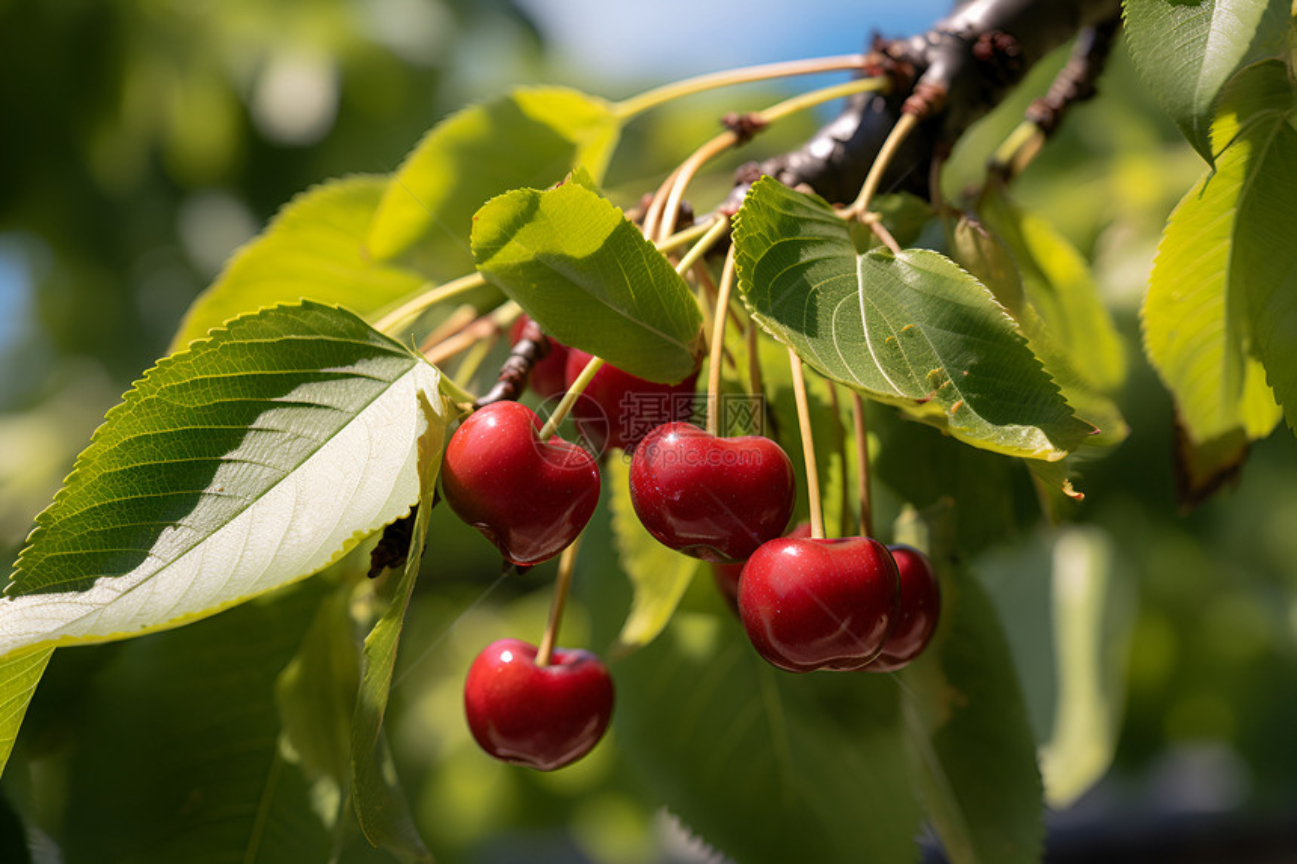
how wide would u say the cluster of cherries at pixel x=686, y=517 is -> roughly 0.072 m
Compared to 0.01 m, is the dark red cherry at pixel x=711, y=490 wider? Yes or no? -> yes
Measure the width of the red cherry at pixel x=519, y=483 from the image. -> roughly 0.023 m
